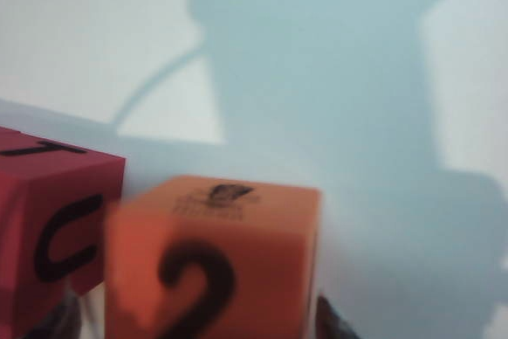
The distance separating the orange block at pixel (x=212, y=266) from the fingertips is 1 centimeter.
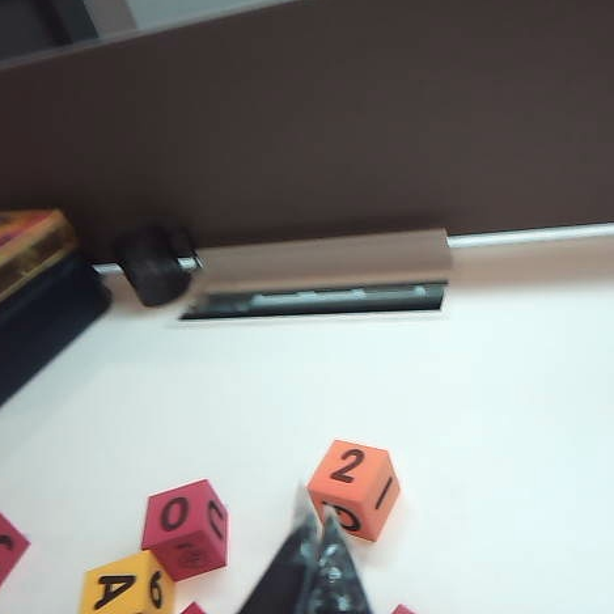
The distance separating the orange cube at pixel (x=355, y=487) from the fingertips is 37 centimeters.
